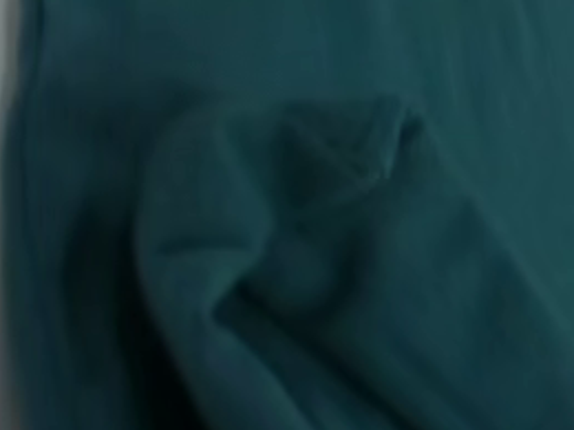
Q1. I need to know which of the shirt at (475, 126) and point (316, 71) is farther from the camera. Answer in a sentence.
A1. Between the shirt at (475, 126) and point (316, 71), the one lying at greater depth is the shirt at (475, 126).

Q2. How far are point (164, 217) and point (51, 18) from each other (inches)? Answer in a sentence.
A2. A straight line from point (164, 217) to point (51, 18) would be 1.8 inches long.

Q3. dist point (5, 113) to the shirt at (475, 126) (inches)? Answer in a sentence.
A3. A string stretched from point (5, 113) to the shirt at (475, 126) would measure 6.6 inches.

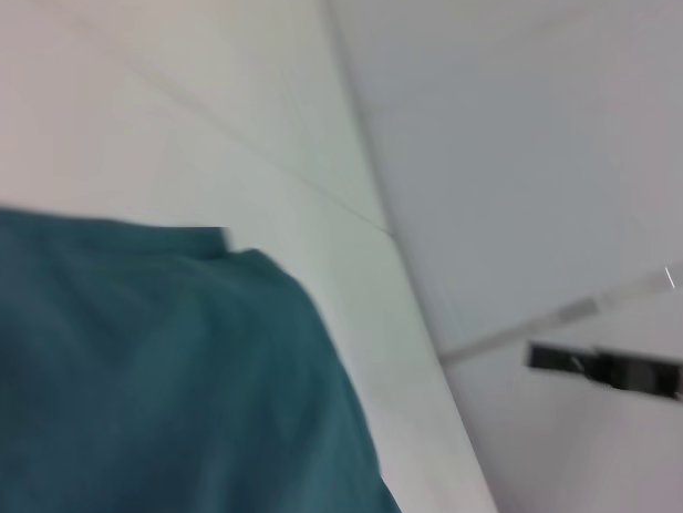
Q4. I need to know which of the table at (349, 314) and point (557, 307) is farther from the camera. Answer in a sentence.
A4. Between the table at (349, 314) and point (557, 307), the one lying at greater depth is point (557, 307).

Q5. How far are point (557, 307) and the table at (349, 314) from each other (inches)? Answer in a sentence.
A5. A straight line from point (557, 307) to the table at (349, 314) would be 11.6 inches long.

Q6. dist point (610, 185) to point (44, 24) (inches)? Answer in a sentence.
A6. A string stretched from point (610, 185) to point (44, 24) would measure 25.2 inches.

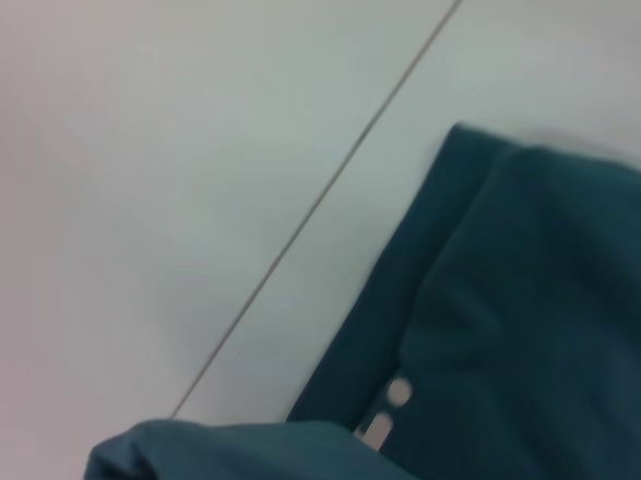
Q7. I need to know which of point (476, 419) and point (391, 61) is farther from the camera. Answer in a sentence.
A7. Between point (476, 419) and point (391, 61), the one lying at greater depth is point (391, 61).

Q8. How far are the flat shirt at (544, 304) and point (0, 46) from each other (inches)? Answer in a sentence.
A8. A straight line from the flat shirt at (544, 304) to point (0, 46) would be 21.5 inches long.

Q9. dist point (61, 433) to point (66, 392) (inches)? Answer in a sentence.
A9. A string stretched from point (61, 433) to point (66, 392) would measure 1.1 inches.

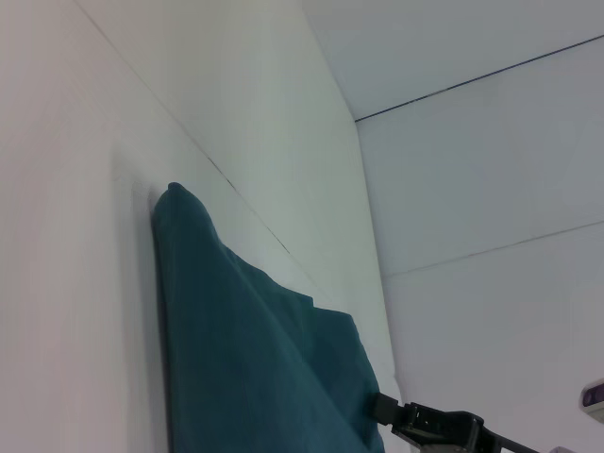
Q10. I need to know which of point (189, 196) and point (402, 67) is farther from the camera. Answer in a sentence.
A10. Between point (189, 196) and point (402, 67), the one lying at greater depth is point (402, 67).

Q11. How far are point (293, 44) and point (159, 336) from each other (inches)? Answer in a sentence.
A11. A straight line from point (293, 44) to point (159, 336) would be 26.1 inches long.

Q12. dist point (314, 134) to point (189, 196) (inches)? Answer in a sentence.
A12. A string stretched from point (314, 134) to point (189, 196) would measure 20.2 inches.

